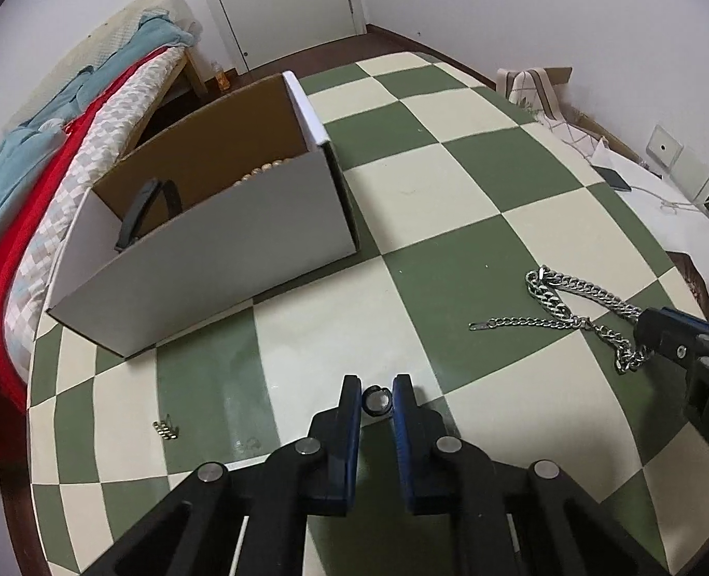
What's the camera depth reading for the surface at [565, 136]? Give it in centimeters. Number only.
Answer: 53.1
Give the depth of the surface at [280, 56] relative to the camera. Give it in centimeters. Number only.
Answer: 165.6
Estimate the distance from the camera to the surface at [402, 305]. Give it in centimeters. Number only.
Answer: 14.6
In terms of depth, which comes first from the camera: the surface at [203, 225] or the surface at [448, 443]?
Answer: surface at [448, 443]
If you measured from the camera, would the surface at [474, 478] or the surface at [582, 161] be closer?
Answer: surface at [474, 478]
